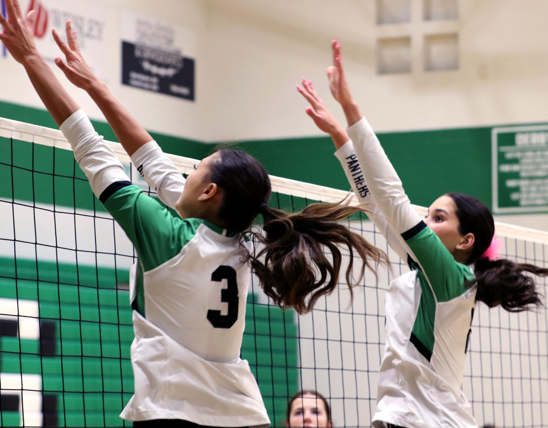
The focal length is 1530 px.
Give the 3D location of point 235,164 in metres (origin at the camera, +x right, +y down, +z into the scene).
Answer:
(-0.11, -0.14, 4.30)

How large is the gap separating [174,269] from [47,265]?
38.8 ft

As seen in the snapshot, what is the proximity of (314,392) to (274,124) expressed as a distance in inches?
377

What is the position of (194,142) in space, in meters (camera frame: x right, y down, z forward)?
(-1.01, -0.92, 19.61)

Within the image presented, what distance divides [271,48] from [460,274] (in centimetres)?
1464

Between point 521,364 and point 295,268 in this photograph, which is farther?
point 521,364

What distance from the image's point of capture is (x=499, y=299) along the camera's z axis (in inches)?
217

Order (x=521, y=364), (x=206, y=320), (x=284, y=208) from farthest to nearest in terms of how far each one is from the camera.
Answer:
(x=521, y=364) → (x=284, y=208) → (x=206, y=320)

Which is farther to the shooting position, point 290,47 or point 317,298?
point 290,47

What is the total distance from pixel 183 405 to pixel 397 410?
1481 millimetres

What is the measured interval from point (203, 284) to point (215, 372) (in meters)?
0.24

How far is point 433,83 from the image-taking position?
18528 mm

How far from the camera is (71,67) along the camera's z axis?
444 centimetres

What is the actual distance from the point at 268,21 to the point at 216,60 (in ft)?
2.98

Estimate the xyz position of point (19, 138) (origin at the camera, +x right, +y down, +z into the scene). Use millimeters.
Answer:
(-953, -284, 5736)

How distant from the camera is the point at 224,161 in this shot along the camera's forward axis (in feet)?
14.2

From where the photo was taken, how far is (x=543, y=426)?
16357mm

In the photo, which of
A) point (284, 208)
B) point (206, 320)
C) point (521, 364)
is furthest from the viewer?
point (521, 364)

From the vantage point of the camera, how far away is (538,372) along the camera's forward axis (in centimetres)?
1705

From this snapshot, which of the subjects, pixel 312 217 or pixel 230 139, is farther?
pixel 230 139

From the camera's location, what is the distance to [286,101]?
766 inches

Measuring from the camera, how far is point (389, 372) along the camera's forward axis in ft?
17.9

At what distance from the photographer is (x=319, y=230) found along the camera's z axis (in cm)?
438
